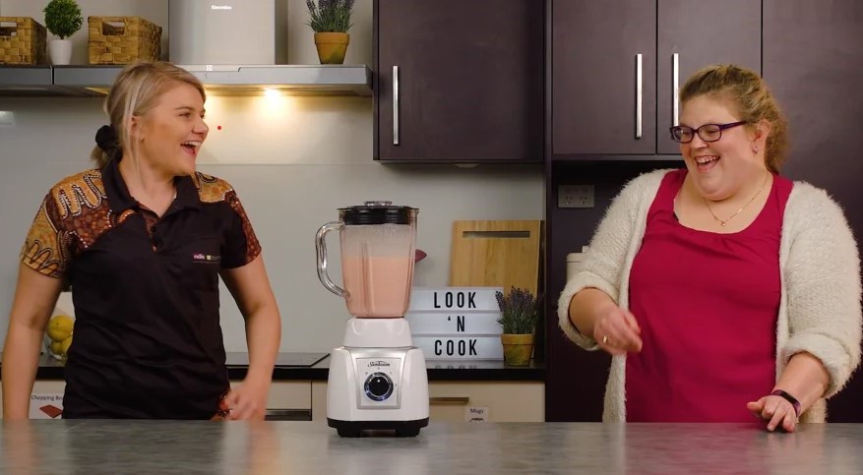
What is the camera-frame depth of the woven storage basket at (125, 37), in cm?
321.5
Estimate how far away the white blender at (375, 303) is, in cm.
140.9
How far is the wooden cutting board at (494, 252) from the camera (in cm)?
338.3
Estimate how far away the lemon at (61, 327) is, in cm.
312.9
